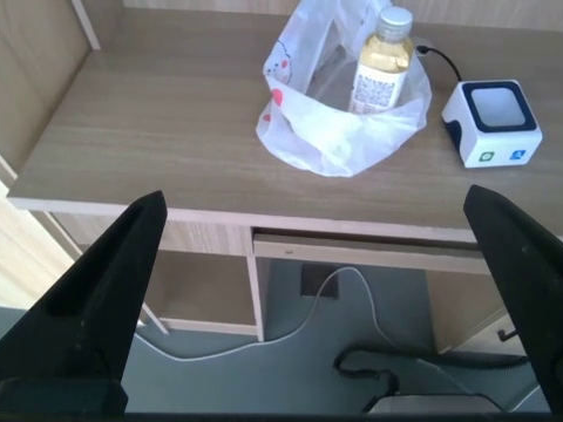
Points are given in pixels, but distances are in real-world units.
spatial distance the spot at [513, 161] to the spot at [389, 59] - 23.3 cm
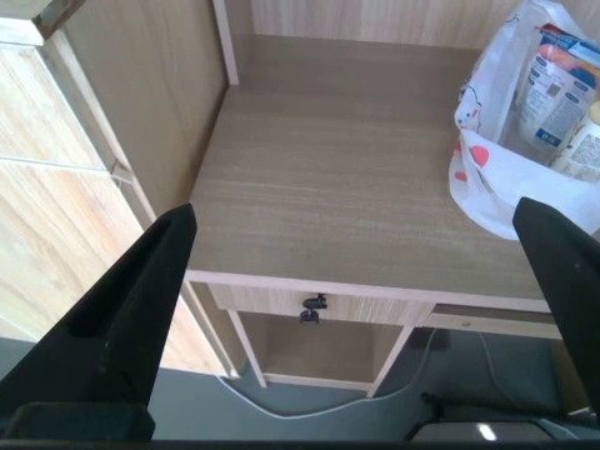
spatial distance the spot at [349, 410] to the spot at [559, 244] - 102.9 cm
